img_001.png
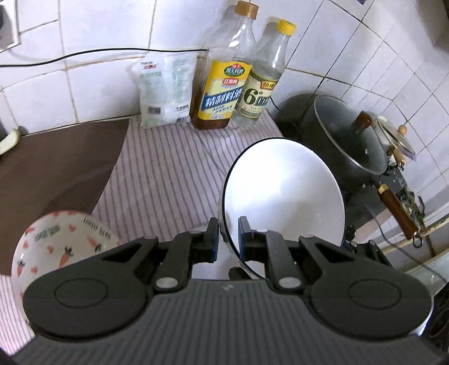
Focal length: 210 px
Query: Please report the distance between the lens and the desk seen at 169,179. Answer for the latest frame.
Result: Approximately 34.2 cm.
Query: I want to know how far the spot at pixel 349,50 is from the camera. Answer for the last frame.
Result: The spot at pixel 349,50 sits about 41.2 cm away.
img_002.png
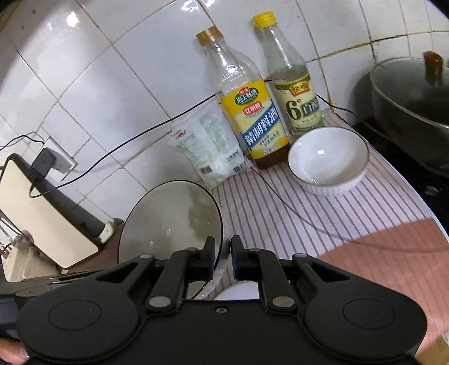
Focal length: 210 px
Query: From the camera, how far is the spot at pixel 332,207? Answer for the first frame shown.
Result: Around 16.7 cm.
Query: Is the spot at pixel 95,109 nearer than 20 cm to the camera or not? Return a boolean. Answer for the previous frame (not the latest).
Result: false
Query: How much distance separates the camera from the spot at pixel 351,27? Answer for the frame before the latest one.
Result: Roughly 34.0 cm.
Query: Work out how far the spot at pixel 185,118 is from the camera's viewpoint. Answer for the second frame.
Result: Roughly 35.2 cm.
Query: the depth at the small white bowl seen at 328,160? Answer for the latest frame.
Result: The small white bowl seen at 328,160 sits about 29.1 cm away.
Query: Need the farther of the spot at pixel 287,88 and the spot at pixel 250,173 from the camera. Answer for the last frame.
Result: The spot at pixel 250,173 is further.
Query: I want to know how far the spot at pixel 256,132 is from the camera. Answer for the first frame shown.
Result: 46.4 cm, roughly.
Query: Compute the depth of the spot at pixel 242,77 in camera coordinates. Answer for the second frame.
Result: Around 26.5 cm.
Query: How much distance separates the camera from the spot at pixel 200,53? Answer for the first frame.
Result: It's roughly 33.2 cm from the lens.
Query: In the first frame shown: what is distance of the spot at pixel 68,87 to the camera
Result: Depth: 26.9 cm.
